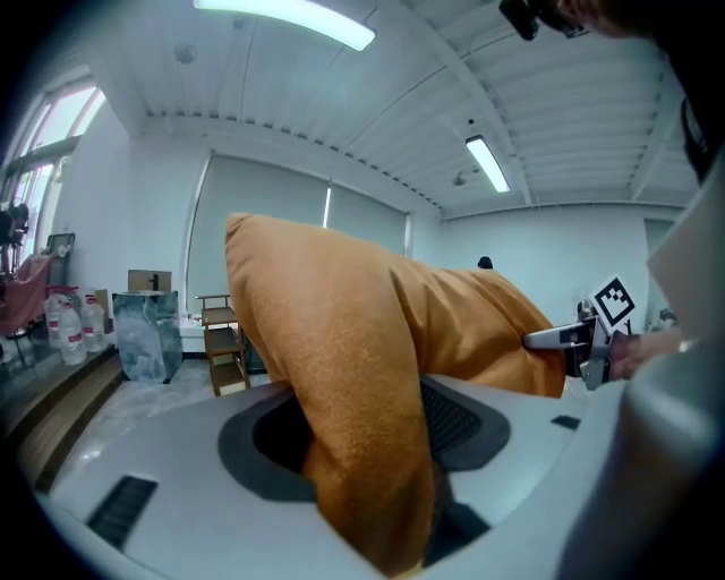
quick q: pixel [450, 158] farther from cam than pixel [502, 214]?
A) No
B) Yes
A)

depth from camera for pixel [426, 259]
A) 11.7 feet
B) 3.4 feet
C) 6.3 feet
A)

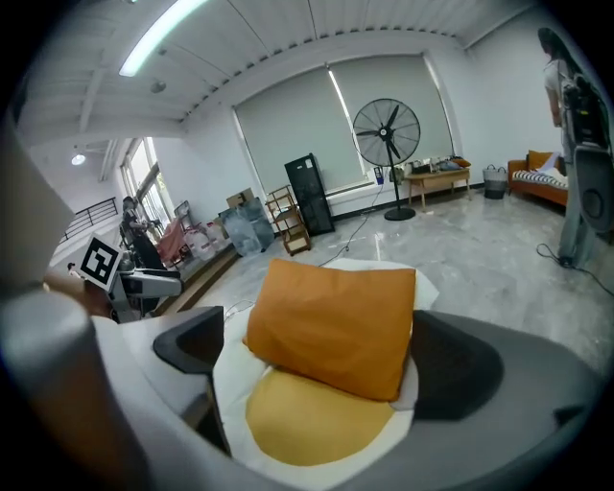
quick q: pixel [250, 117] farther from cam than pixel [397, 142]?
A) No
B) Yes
B)

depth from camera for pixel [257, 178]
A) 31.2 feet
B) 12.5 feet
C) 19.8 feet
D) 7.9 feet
D)

